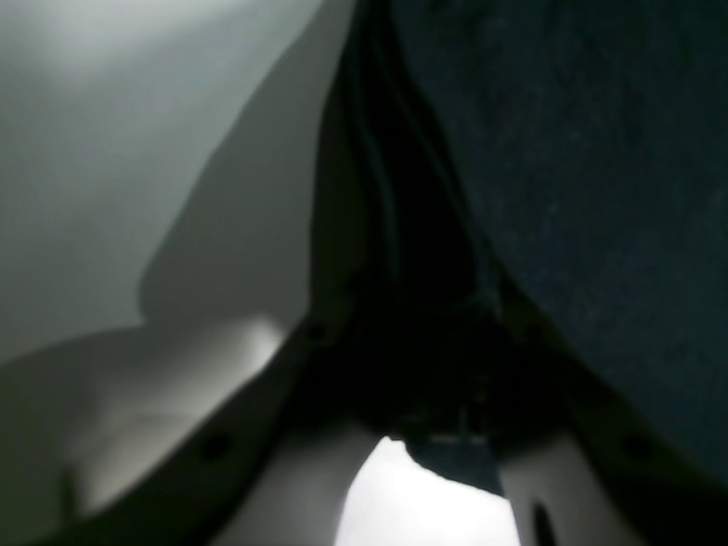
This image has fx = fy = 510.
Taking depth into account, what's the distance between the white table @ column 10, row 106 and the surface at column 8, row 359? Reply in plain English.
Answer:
The vector from the white table @ column 10, row 106 to the surface at column 8, row 359 has a length of 5.0 cm.
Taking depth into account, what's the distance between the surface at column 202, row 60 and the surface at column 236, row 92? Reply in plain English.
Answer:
The vector from the surface at column 202, row 60 to the surface at column 236, row 92 has a length of 0.9 cm.
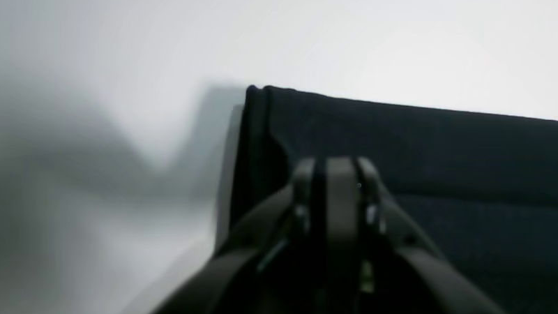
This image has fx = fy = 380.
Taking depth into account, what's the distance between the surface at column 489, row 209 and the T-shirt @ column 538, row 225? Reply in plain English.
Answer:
The vector from the surface at column 489, row 209 to the T-shirt @ column 538, row 225 has a length of 3.2 cm.
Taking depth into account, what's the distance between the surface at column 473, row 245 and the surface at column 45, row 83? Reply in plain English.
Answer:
The vector from the surface at column 473, row 245 to the surface at column 45, row 83 has a length of 26.9 cm.
